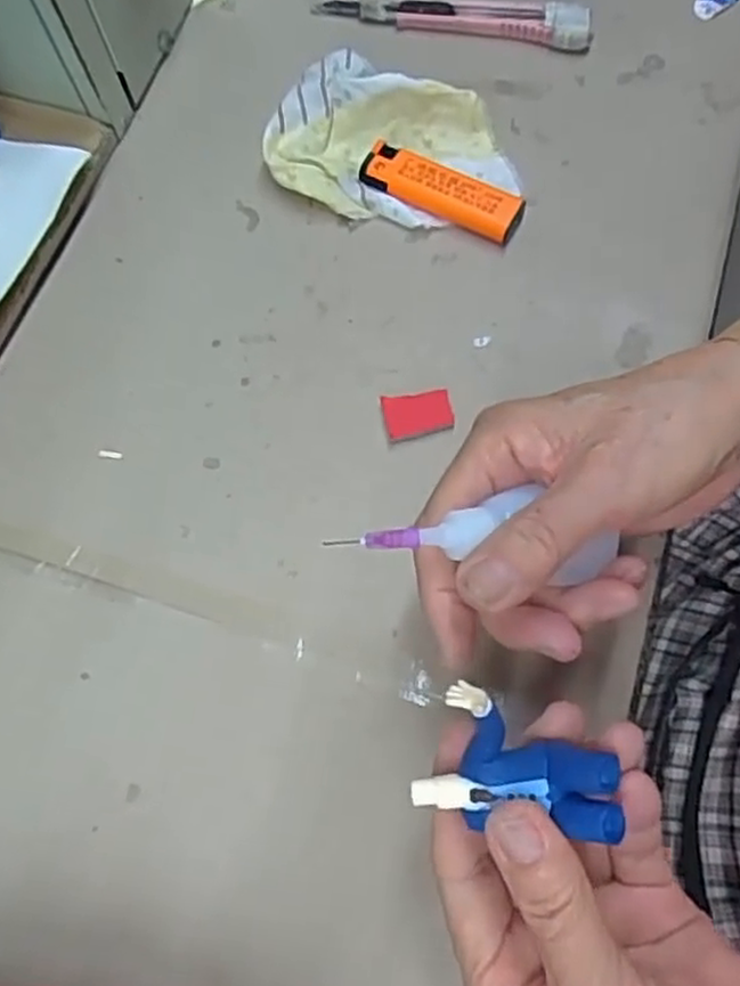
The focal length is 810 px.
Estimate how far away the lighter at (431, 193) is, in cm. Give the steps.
Edges: (362, 160), (519, 224)
Real size ~ 8.2 cm
Size in pixels = sqrt((519 - 362)**2 + (224 - 160)**2) = 170 px
Distance = focal length * real size / size in pixels = 810 * 8.2 / 170 = 39.1 cm
